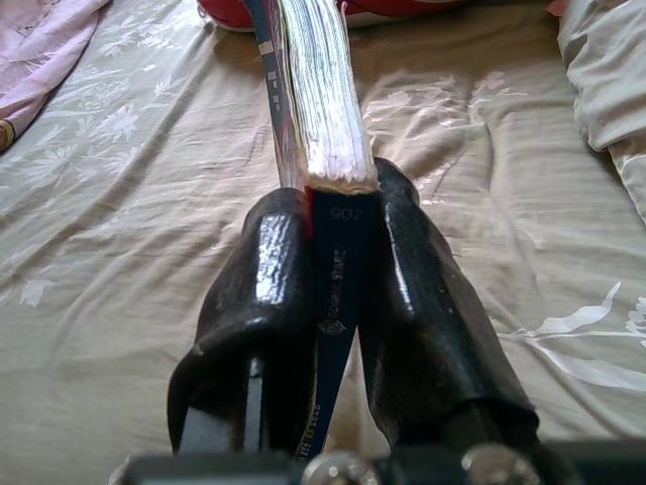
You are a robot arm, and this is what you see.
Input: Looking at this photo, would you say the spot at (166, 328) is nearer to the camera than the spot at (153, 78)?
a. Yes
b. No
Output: a
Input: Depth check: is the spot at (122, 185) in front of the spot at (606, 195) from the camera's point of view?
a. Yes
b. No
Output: b
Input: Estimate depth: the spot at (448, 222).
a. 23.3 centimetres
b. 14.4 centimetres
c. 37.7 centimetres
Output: c
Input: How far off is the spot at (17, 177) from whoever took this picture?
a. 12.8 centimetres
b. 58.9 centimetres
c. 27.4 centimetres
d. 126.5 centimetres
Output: b
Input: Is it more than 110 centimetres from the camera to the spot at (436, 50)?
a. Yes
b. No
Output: b
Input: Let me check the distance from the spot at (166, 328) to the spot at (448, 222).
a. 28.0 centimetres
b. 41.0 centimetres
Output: a
